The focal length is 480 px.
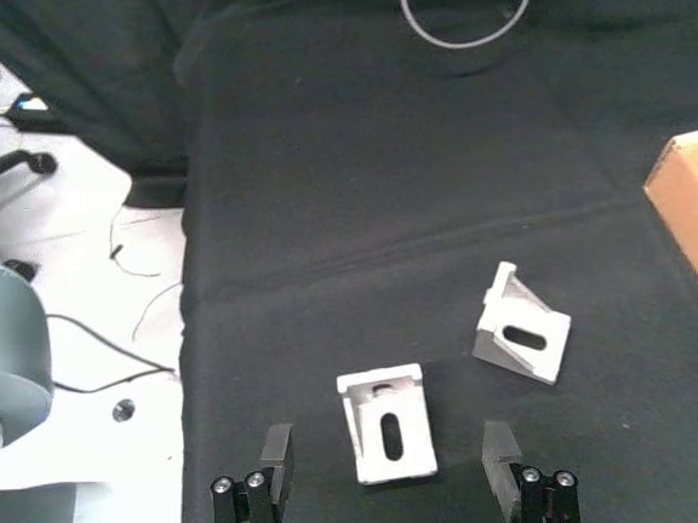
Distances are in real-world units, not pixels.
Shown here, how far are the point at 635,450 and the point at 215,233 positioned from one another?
249mm

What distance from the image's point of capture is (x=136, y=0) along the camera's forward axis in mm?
804

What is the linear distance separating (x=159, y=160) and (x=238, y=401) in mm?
1035

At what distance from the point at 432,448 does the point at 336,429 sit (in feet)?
0.15

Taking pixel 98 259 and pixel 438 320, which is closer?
pixel 438 320

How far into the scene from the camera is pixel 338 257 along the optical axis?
27.5cm

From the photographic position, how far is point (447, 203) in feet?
0.93

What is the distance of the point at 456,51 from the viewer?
0.35 metres

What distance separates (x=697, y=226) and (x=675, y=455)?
111mm

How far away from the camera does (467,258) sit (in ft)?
0.86

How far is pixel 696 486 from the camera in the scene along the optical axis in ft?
0.64

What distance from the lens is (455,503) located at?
0.672 ft

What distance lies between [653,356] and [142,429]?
679 millimetres

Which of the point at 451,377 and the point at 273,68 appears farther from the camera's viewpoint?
the point at 273,68

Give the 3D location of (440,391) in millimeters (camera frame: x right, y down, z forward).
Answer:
(44, 63, 230)

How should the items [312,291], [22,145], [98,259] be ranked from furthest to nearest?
[22,145]
[98,259]
[312,291]

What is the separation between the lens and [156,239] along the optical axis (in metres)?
1.18

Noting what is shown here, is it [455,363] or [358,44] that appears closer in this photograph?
[455,363]

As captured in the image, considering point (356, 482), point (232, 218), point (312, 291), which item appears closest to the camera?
point (356, 482)

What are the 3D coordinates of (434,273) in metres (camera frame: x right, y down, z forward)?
(0.047, 0.006, 0.262)

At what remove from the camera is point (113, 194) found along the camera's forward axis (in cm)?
128.9

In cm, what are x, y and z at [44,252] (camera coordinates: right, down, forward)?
(-79.4, -2.4, 124.0)

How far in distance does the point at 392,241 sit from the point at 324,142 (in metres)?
0.09
